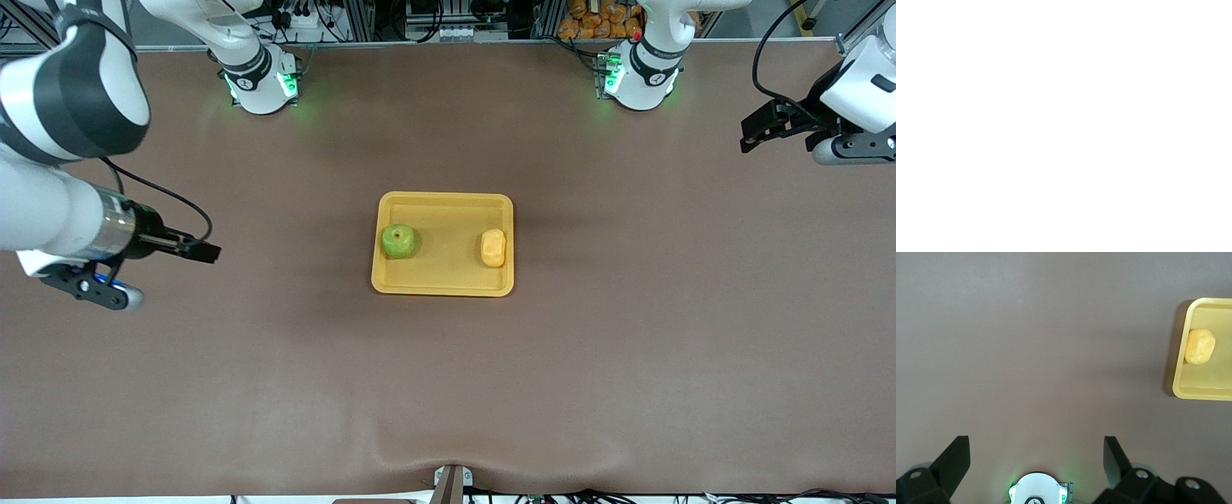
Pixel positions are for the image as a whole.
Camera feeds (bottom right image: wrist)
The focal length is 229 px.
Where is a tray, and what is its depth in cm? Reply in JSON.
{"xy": [1208, 392], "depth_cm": 62.1}
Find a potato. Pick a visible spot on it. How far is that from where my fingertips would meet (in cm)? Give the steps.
Where the fingertips would meet: pixel (1037, 451), depth ≈ 16.4 cm
Potato: pixel (1199, 345), depth ≈ 55.8 cm
Forward = object depth − fingertip depth = 55.8 − 16.4 = 39.4 cm
Right of the fingertips ≈ 37.7 cm
Down from the fingertips ≈ -11.0 cm
Straight-line distance = √(forward² + right² + down²) = √(39.4² + 37.7² + (-11.0)²) = 55.6 cm
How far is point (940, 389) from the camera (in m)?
0.67
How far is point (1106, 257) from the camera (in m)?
0.55
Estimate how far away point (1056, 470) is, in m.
0.72
